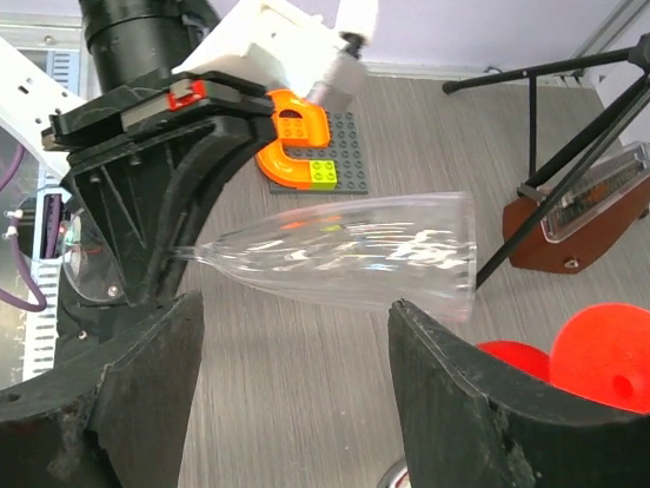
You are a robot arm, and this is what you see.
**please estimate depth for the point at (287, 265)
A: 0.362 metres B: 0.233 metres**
B

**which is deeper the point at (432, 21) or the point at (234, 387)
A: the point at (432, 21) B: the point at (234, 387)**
A

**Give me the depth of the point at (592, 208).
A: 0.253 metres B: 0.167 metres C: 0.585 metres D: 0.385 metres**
C

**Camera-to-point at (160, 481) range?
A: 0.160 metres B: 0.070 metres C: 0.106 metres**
C

